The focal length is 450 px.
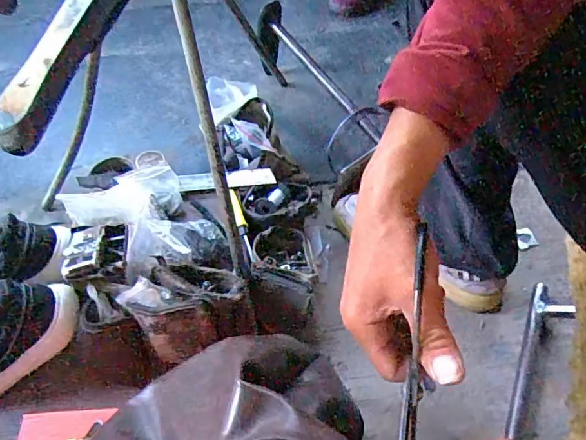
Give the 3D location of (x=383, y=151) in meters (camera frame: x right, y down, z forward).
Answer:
(0.064, -0.049, 0.323)

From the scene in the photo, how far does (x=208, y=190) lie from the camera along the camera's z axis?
664 mm

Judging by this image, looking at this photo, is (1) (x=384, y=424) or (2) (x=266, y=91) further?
(2) (x=266, y=91)

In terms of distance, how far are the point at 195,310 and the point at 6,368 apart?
0.24 m

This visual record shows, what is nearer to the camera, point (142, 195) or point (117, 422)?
point (117, 422)

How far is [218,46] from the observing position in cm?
92.4

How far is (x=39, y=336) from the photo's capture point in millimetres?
522

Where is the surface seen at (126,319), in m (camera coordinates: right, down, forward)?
(-0.199, 0.118, 0.522)

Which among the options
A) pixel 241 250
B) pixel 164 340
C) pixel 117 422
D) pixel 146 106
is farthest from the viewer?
pixel 146 106

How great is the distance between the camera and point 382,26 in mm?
970

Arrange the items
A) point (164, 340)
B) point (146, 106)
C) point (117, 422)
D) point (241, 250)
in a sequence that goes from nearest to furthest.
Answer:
1. point (117, 422)
2. point (164, 340)
3. point (241, 250)
4. point (146, 106)

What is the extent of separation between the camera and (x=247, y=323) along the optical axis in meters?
0.55

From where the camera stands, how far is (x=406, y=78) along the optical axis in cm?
33.9

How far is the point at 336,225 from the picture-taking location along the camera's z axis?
0.72 meters

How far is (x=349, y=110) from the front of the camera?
804 millimetres

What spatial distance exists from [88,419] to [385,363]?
308 mm

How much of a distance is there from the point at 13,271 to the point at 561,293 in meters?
0.73

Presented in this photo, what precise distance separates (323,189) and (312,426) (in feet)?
1.62

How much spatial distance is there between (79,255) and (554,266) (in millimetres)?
646

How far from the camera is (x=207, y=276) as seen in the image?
0.56 m

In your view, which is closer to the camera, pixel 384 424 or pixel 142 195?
pixel 384 424

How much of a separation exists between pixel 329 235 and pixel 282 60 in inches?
15.67

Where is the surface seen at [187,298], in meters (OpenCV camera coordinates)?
(-0.125, 0.093, 0.525)
